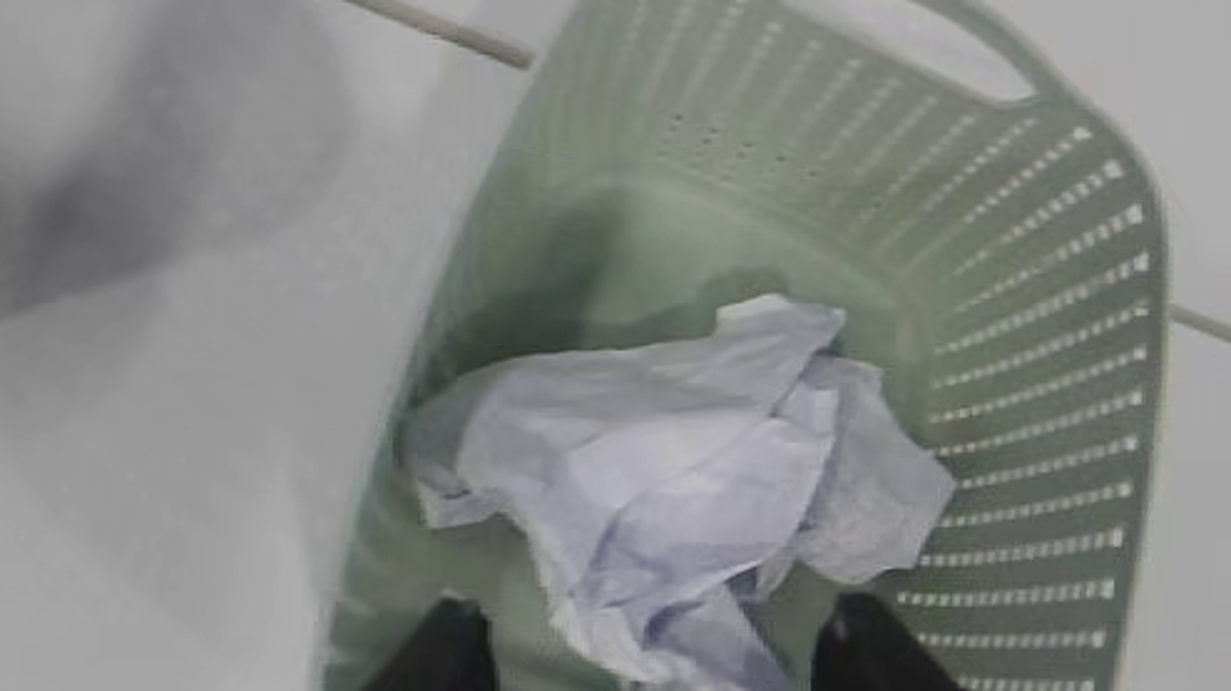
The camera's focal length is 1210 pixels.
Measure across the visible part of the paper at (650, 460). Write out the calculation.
Real size ≈ 11.5 cm
Edges: (481, 368), (870, 580)
Size in pixels = √((870 − 481)² + (580 − 368)²) = 443 px
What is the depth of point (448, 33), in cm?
34.8
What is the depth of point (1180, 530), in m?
0.375
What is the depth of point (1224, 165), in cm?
41.8
